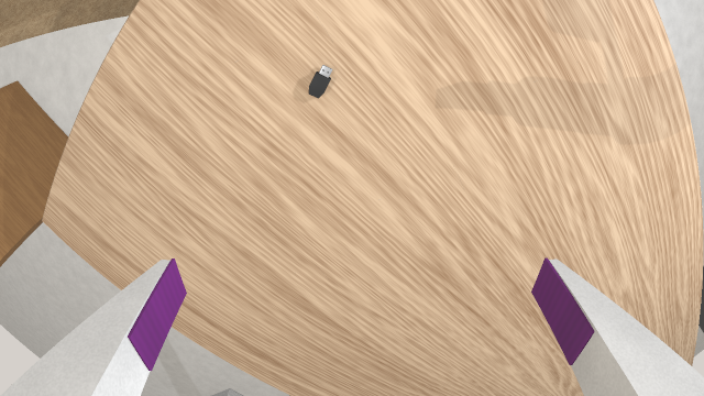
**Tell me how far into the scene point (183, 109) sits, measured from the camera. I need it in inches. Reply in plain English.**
Relative to the camera, point (183, 109) sits at a depth of 10.4 inches.

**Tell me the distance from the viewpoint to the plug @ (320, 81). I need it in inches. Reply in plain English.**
In camera coordinates, the plug @ (320, 81) has a depth of 9.6 inches.

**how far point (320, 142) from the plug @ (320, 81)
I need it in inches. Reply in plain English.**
The distance of point (320, 142) from the plug @ (320, 81) is about 2.0 inches.

